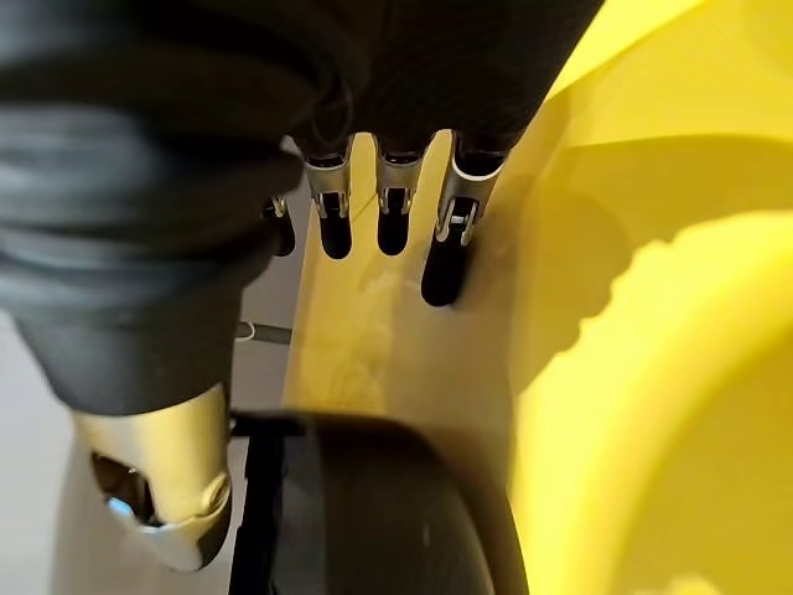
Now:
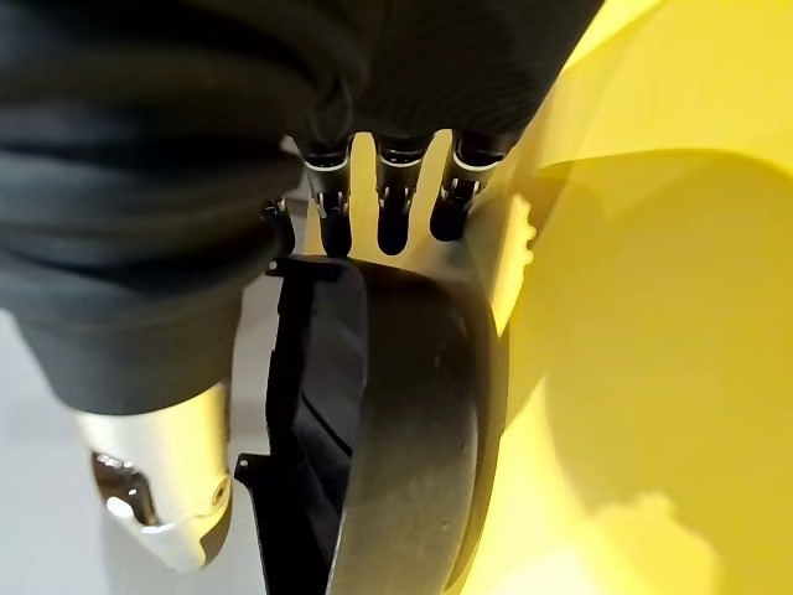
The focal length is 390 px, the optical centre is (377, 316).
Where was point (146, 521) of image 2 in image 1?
on the gripper
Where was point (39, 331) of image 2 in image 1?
on the gripper
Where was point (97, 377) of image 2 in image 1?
on the gripper
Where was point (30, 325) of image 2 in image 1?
on the gripper
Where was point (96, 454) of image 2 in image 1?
on the gripper
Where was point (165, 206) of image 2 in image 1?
on the gripper
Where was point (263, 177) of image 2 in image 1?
on the gripper
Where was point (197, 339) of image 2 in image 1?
on the gripper
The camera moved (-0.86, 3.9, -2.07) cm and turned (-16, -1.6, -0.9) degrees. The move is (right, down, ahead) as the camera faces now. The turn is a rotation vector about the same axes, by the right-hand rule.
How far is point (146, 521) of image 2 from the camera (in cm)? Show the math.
Match in image 1: it moves with the camera, so can't triangulate
Depth ≈ 9.6 cm
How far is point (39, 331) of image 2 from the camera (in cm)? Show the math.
Match in image 1: it moves with the camera, so can't triangulate
Depth ≈ 6.0 cm
